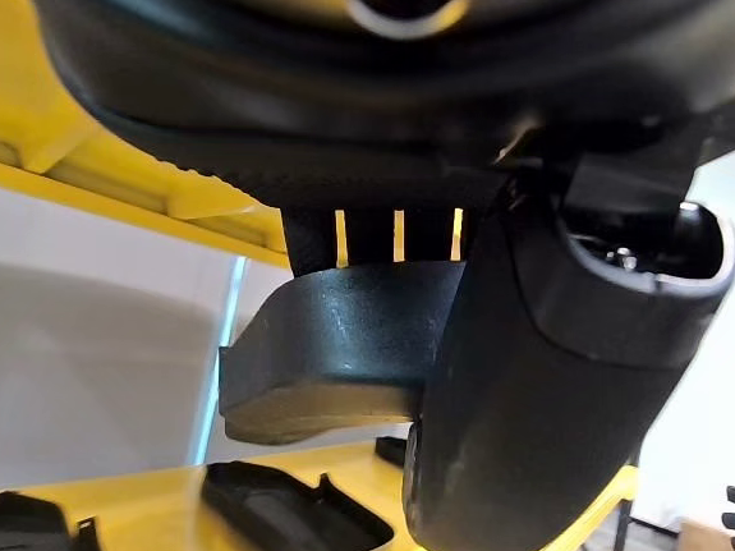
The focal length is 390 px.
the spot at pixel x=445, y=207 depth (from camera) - 3.3 inches
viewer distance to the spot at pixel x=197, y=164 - 2.6 inches
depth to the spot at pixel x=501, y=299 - 2.4 inches
